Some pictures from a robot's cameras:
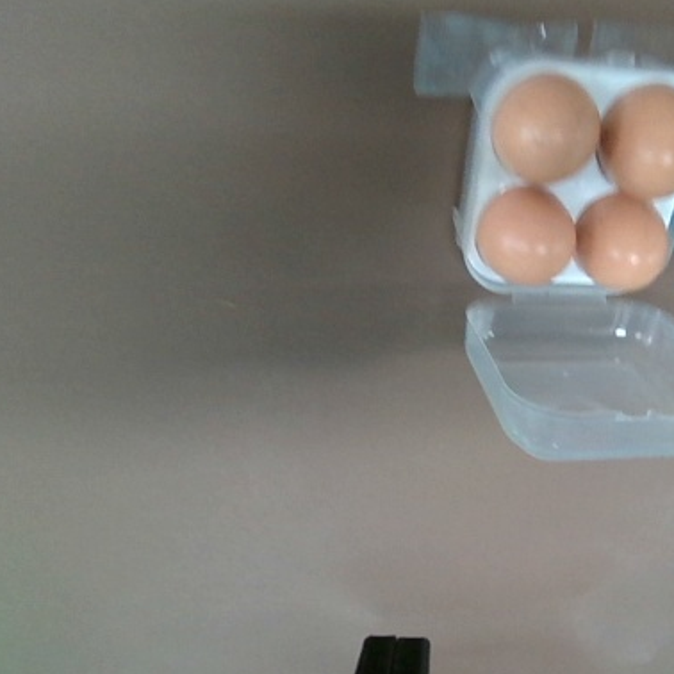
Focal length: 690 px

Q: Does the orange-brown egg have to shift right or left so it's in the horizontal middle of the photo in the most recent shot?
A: Left
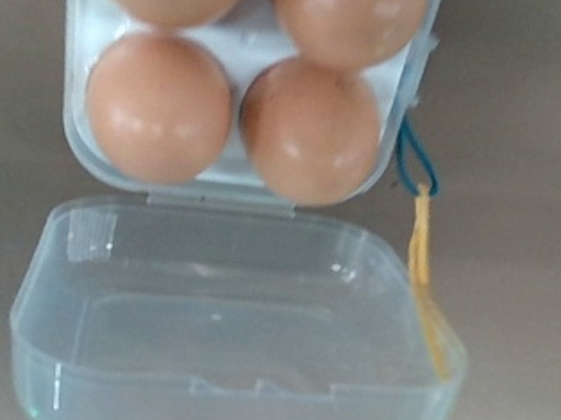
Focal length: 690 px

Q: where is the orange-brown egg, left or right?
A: Left
